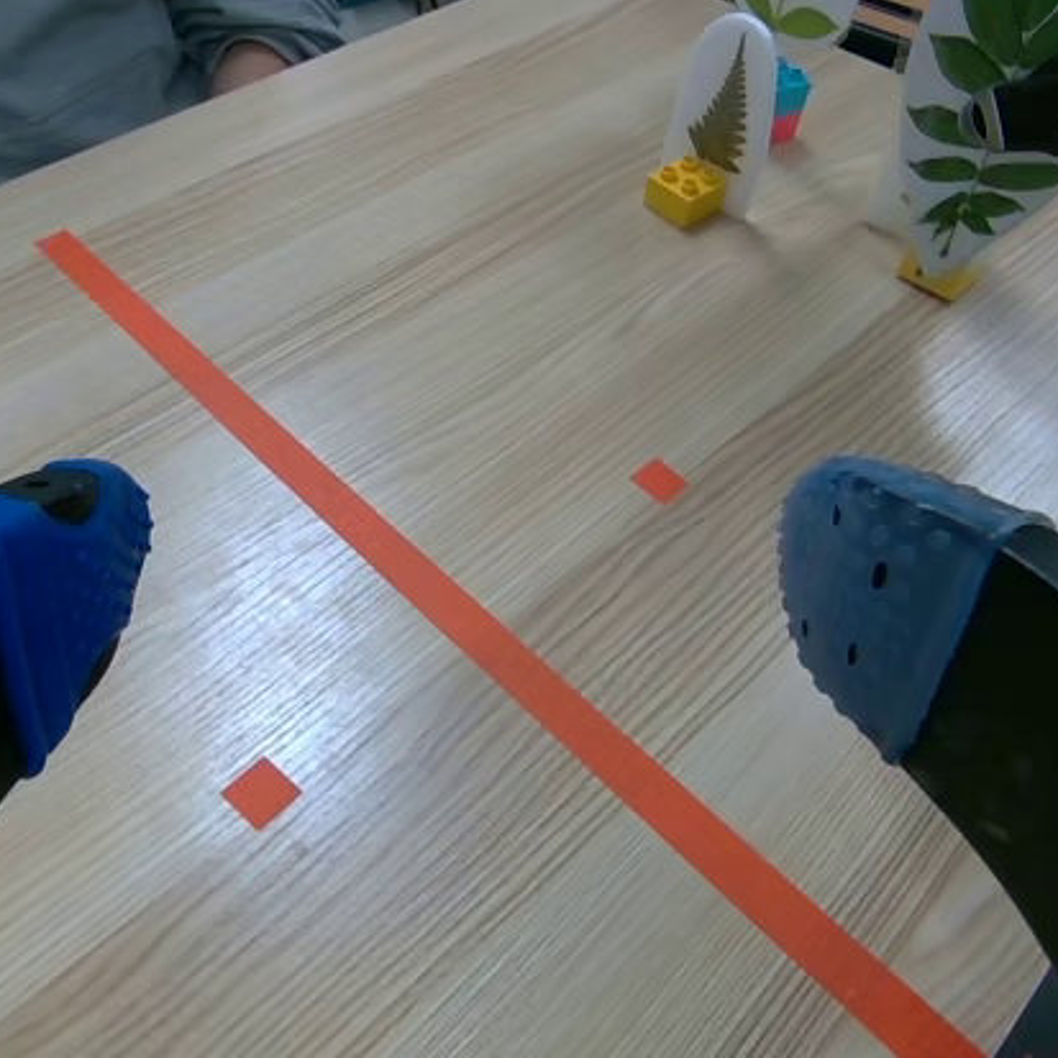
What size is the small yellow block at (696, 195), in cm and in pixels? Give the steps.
Physical size ~ 4.4 cm
Endpoints: (652, 174), (721, 208)
Size in pixels = sqrt((721 - 652)**2 + (208 - 174)**2) = 77 px
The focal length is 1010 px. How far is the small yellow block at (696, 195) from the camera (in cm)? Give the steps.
Distance from the camera = focal length * physical size / size in pixels = 1010 * 4.4 / 77 = 57.7 cm
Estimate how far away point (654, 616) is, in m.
0.399
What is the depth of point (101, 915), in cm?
32.0
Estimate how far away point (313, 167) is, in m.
0.603
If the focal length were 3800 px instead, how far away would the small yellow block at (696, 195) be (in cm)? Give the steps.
Distance from the camera = focal length * physical size / size in pixels = 3800 * 4.4 / 77 = 217.1 cm
